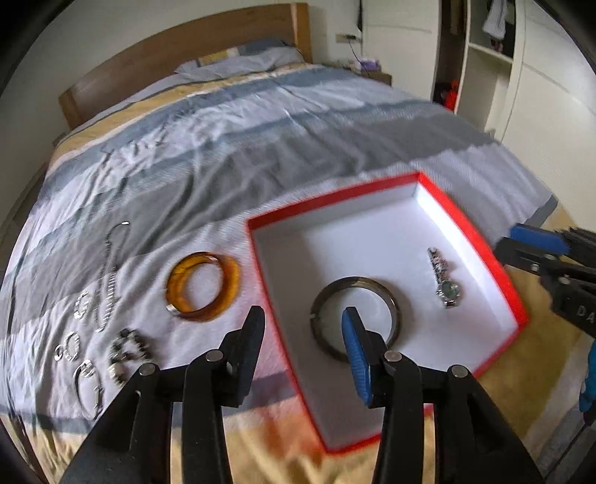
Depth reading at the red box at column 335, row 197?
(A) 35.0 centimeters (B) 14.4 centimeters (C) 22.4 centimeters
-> (C)
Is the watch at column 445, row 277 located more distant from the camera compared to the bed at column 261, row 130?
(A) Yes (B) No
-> (B)
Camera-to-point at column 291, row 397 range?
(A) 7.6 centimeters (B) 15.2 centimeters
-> (B)
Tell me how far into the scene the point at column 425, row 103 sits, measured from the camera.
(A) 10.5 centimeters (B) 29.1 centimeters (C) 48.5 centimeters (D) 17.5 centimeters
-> (C)
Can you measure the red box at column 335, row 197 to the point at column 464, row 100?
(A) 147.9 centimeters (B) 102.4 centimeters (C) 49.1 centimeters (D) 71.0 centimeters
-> (A)
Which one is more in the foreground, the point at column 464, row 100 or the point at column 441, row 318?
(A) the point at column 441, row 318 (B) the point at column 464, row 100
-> (A)
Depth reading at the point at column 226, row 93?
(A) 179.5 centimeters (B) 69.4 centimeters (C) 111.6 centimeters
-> (B)
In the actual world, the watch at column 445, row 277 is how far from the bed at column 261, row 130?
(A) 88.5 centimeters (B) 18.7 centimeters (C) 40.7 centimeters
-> (C)
